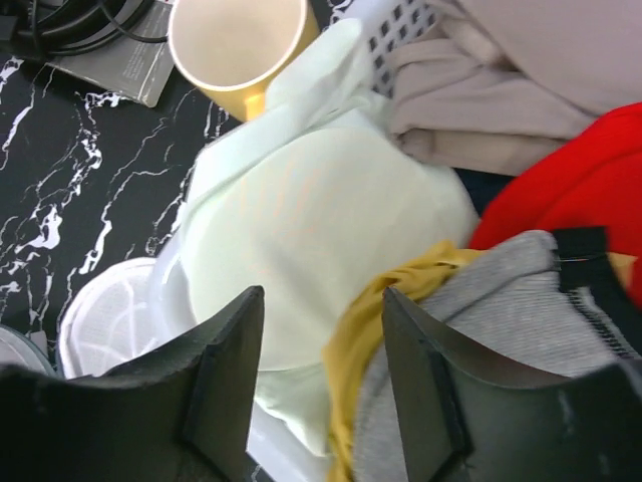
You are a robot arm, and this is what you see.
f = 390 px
1. If the jaws kept going straight ahead, would they pass within 3 centimeters of the pale soft bra located at (x=321, y=222)? Answer yes or no.
Yes
2. On which side, left or right, of the fingers is the red cloth located at (x=592, y=192)?
Right
3. How far is the red cloth located at (x=592, y=192) from where the picture was taken?
~15.4 centimeters
4. Distance of the pale soft bra located at (x=321, y=222) from the lens?
~19.4 centimeters
